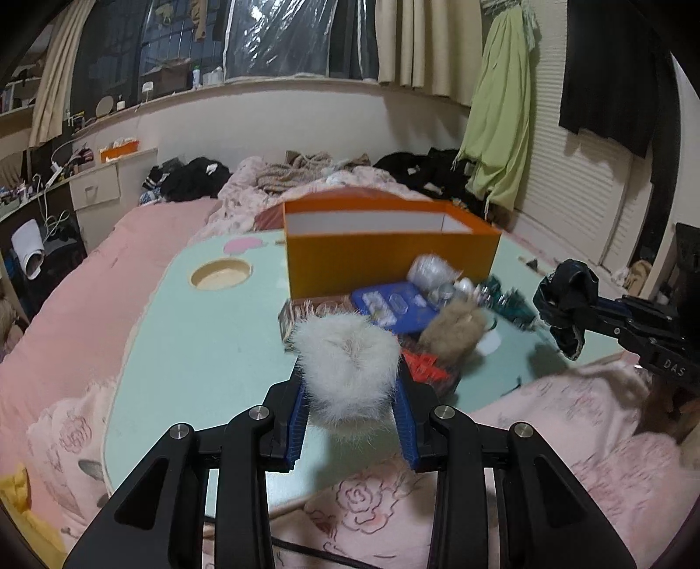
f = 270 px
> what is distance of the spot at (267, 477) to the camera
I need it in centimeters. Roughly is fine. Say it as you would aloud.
twelve centimetres
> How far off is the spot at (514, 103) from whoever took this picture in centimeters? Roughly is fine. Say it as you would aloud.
seventy-five centimetres
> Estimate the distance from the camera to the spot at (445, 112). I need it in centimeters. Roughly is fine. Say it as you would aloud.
one hundred twenty-two centimetres
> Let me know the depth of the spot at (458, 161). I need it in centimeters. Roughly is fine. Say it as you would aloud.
one hundred twelve centimetres
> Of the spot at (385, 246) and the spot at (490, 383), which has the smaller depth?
the spot at (490, 383)
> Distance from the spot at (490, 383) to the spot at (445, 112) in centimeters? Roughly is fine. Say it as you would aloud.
one hundred fifty-nine centimetres
